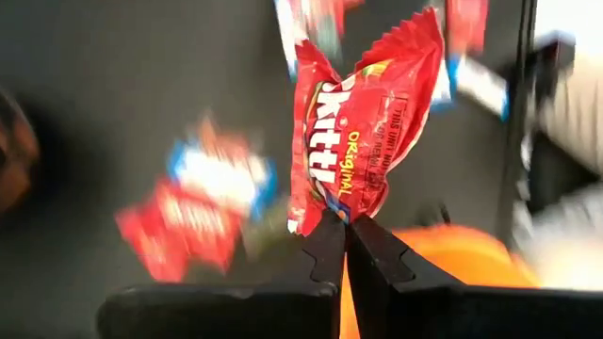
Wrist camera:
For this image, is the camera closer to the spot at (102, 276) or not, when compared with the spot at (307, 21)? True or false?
True
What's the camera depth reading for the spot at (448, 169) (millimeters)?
371 mm
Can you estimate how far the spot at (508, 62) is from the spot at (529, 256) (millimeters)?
258 mm
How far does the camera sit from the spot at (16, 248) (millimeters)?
268 mm
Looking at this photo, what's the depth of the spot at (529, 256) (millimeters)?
388 mm
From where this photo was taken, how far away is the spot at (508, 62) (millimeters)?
409 mm
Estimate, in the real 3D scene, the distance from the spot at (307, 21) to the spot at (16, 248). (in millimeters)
360 mm
